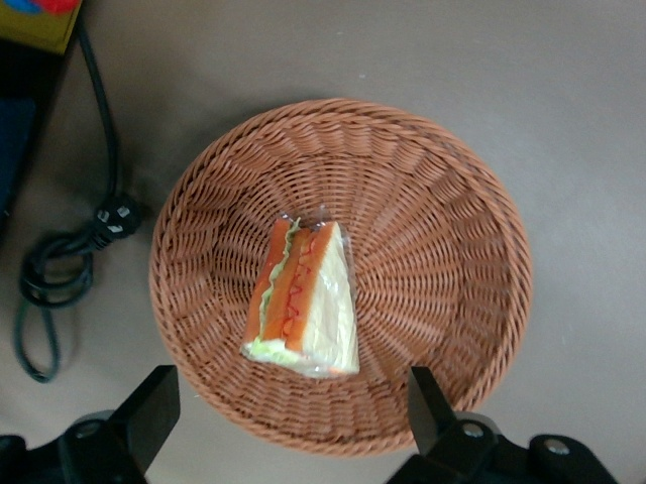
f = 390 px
For the woven basket @ <444, 223> to come late in a sideways sweep across the picture, which side should the sweep start on, right or left? left
Suppose the woven basket @ <444, 223> gets bumped leftward in the photo. Does that move it toward the centre? yes
